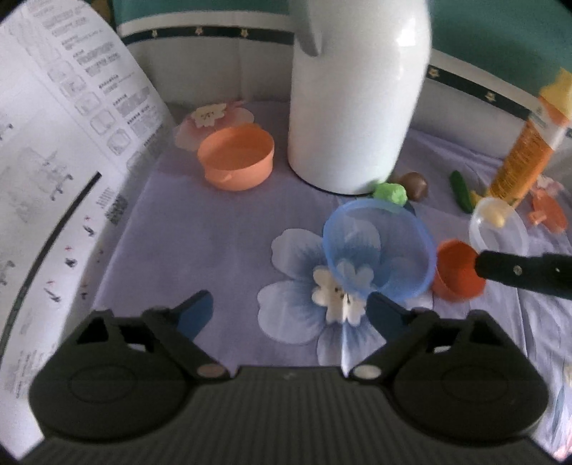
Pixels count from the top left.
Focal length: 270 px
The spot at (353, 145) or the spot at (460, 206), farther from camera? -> the spot at (460, 206)
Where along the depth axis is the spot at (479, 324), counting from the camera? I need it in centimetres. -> 7.0 cm
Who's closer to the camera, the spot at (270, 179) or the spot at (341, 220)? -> the spot at (341, 220)
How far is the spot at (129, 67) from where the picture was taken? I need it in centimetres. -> 34.7 cm
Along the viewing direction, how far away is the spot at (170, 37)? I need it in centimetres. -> 33.6 cm
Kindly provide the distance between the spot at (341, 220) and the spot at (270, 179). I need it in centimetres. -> 12.1 cm
